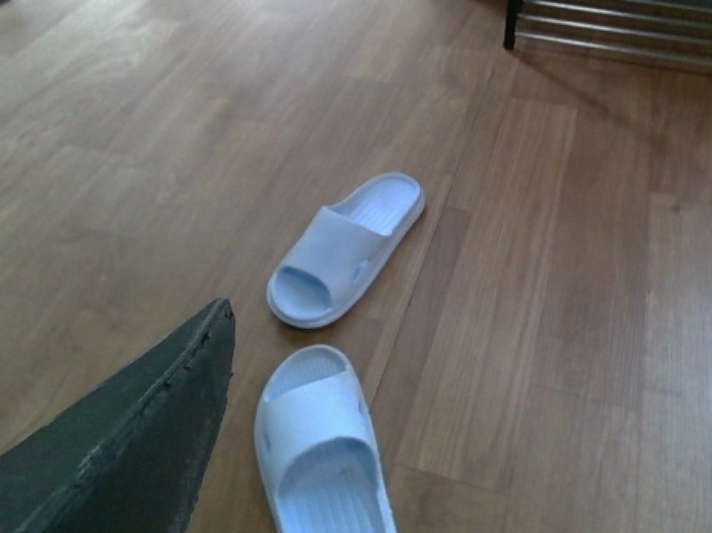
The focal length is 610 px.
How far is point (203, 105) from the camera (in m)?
0.92
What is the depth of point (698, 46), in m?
1.08
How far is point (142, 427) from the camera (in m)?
0.07
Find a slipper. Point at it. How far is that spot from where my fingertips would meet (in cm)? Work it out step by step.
Where the fingertips would meet: at (486, 319), depth ≈ 10.0 cm
Slipper: at (312, 429), depth ≈ 55.2 cm
Forward = object depth − fingertip depth = 55.2 − 10.0 = 45.2 cm
Right of the fingertips ≈ -12.1 cm
Down from the fingertips ≈ 20.2 cm
Total distance = √(forward² + right² + down²) = √(45.2² + (-12.1)² + 20.2²) = 51.0 cm
